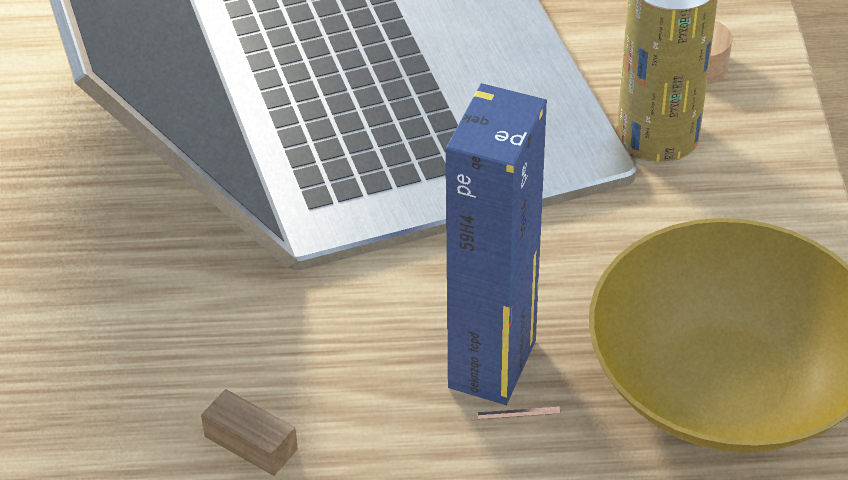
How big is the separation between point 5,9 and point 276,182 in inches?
10.67

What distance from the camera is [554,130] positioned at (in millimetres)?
1177

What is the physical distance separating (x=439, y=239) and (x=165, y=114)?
0.637ft

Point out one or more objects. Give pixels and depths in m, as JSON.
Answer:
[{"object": "box", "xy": [493, 240], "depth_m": 0.947}]

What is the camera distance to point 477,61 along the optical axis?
122.3 cm

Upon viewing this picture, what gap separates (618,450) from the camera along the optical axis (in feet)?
3.352

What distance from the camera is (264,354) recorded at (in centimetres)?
107.2

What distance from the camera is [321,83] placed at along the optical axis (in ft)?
3.967

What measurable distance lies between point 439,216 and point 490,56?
0.150m

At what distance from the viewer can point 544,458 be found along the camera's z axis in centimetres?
101.9

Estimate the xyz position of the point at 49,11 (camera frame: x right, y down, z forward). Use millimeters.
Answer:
(-260, -159, 1283)

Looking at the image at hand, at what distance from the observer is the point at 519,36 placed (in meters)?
1.239

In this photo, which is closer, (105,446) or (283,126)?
(105,446)

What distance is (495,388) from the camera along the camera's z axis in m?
1.036

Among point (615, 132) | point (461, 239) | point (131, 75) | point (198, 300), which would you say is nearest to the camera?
point (461, 239)

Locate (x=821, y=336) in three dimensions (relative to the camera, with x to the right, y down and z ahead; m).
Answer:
(0.227, 0.055, 1.054)

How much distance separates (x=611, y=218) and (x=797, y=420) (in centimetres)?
18.7

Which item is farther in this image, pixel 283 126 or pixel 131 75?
pixel 283 126
